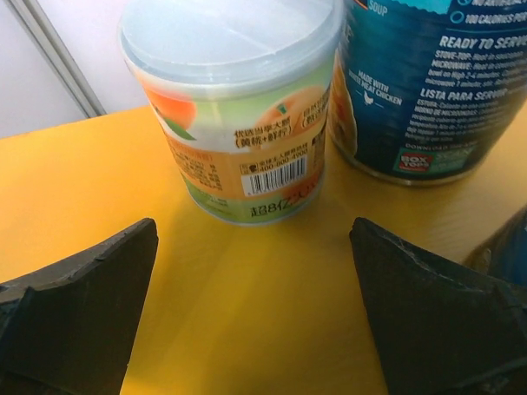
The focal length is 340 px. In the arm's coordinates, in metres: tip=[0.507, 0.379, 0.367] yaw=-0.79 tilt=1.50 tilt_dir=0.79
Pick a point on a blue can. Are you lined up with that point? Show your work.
Blue can: pixel (433, 71)
Spot straight below the gripper: (256, 235)
Offset right in the picture ~ 0.066 m
Offset up in the picture ~ 0.023 m
Picture right, in the arm's axes = (cos(yaw), sin(yaw)) = (cos(-0.79), sin(-0.79)) = (0.704, -0.710)
Picture up, in the arm's axes = (-sin(yaw), cos(yaw)) = (0.710, 0.704)
Move = offset right * picture right + offset up * picture up = 0.066 * (0.704, -0.710) + 0.023 * (0.710, 0.704) = (0.063, -0.031) m
Goal = tip + move = (0.507, 0.379) + (0.063, -0.031) = (0.570, 0.348) m
Length of the move = sqrt(0.063**2 + (-0.031)**2) = 0.070 m
Lined up (within 0.02 m)? 0.070 >= 0.02, so no
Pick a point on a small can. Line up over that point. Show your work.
Small can: pixel (504, 256)
Spot straight below the gripper: (256, 235)
Offset right in the picture ~ 0.078 m
Offset up in the picture ~ -0.034 m
Picture right, in the arm's axes = (cos(yaw), sin(yaw)) = (cos(-0.79), sin(-0.79)) = (0.704, -0.710)
Picture up, in the arm's axes = (-sin(yaw), cos(yaw)) = (0.710, 0.704)
Move = offset right * picture right + offset up * picture up = 0.078 * (0.704, -0.710) + (-0.034) * (0.710, 0.704) = (0.031, -0.079) m
Goal = tip + move = (0.507, 0.379) + (0.031, -0.079) = (0.538, 0.300) m
Length of the move = sqrt(0.031**2 + (-0.079)**2) = 0.085 m
Lined up before the move (within 0.02 m)? 0.085 >= 0.02, so no
